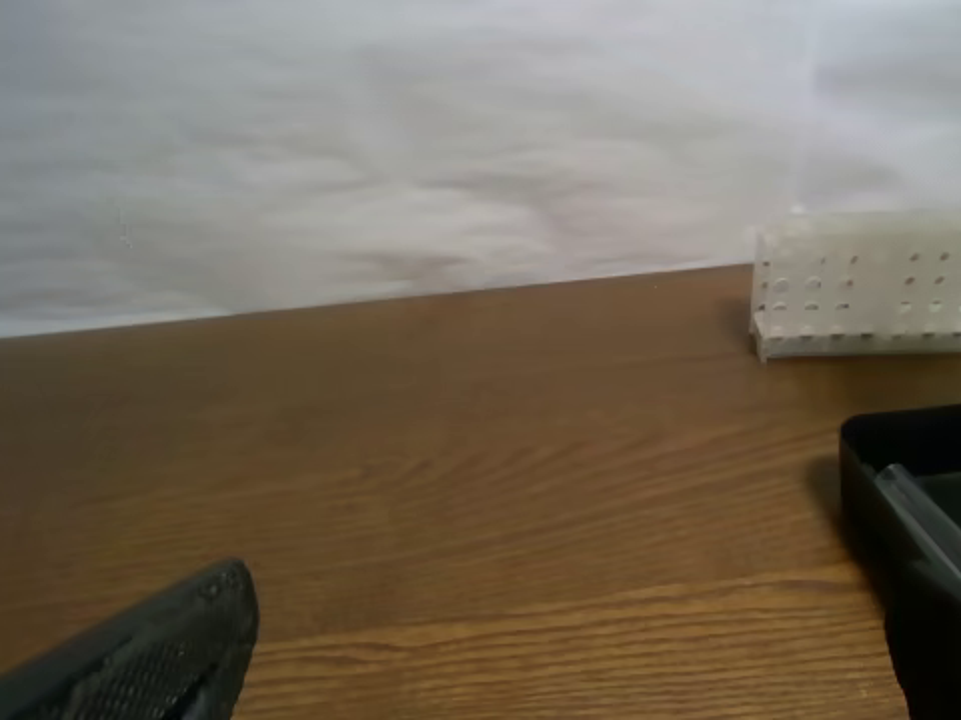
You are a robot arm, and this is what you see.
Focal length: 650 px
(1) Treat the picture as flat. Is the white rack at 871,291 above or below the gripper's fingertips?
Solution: above
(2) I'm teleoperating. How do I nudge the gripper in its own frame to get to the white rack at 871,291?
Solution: right 196 millimetres, down 89 millimetres, forward 382 millimetres
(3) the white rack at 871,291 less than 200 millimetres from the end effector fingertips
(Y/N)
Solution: N
